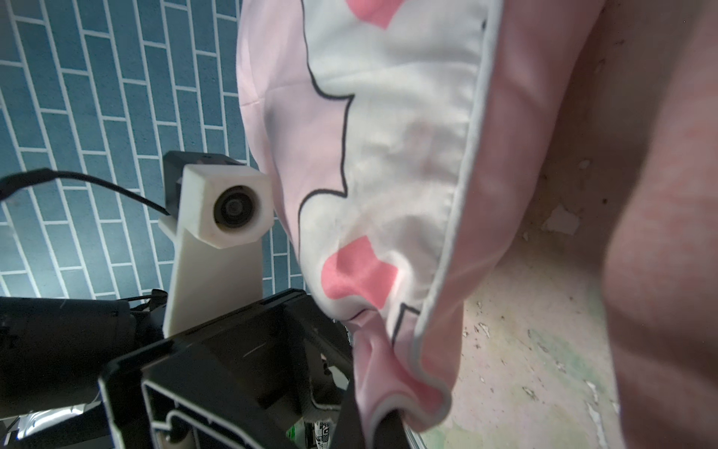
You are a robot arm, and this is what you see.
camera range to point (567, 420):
5 inches
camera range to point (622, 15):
4 inches
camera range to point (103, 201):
20 inches
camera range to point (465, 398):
7 inches
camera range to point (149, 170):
20 inches
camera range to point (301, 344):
5 inches
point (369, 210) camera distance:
3 inches
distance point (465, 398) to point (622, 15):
8 inches
